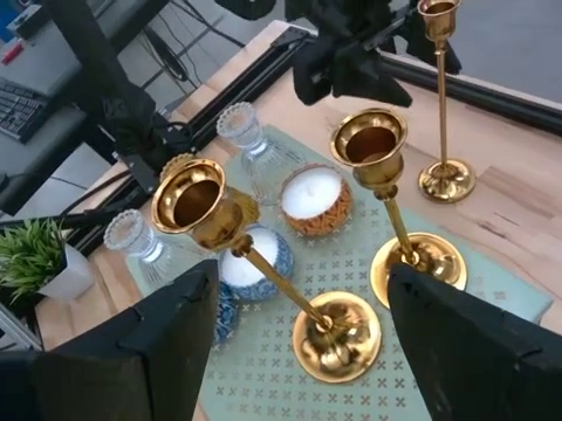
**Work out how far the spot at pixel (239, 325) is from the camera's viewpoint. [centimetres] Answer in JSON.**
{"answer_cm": 32.1}

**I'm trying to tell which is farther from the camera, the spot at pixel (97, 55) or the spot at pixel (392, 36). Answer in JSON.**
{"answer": "spot at pixel (97, 55)"}

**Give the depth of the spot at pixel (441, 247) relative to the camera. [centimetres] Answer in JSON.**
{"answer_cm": 28.2}

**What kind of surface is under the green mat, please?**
A light wooden tabletop

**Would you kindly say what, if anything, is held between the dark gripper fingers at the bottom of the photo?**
The gripper doesn't appear to be holding anything, though a brass candlestick stands just beyond its open fingers.

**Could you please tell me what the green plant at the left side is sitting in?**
A white pot

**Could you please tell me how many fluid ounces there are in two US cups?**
There are 16 US fluid ounces in two US cups.

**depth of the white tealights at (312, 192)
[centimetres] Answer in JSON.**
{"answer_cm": 32.7}

